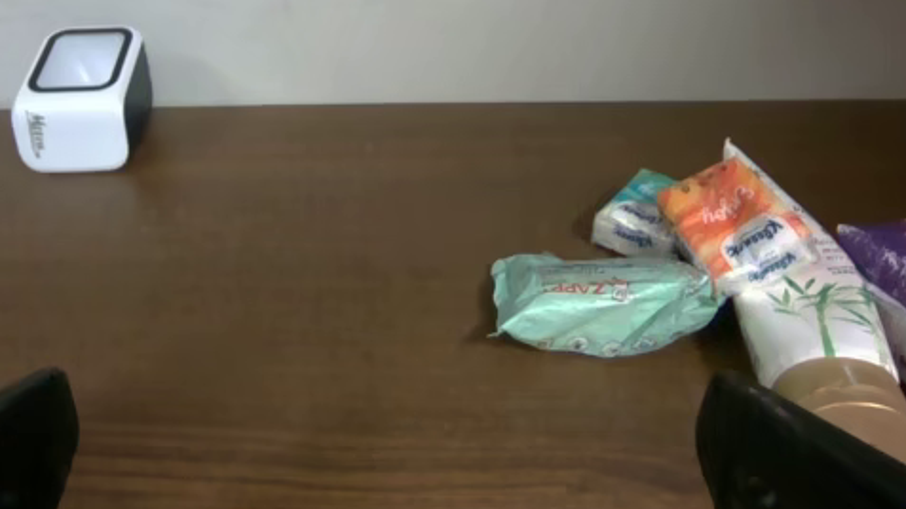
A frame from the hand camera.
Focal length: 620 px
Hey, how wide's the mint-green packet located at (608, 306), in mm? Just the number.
49
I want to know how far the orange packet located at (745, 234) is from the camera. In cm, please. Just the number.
32.4
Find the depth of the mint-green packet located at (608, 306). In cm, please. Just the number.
31.2
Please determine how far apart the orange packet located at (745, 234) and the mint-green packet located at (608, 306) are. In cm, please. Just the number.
8.6
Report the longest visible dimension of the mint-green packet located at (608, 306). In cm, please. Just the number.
11.0
